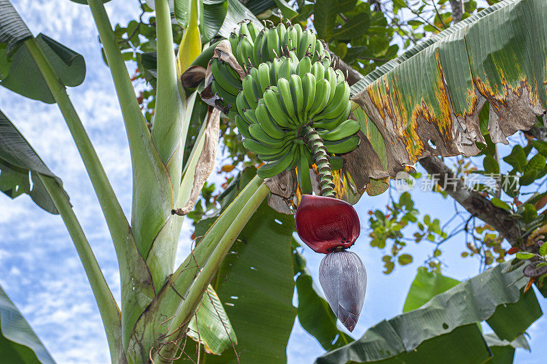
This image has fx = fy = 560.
Tell me the distance from the viewpoint to the purple flower bud. Give it in centimeters.
117
Estimate the distance from the camera to the banana bunch at (x=294, y=110). Give it in centimeters.
140
How far back from the lens is the green banana at (x=304, y=173)? Give it in centimeters.
143
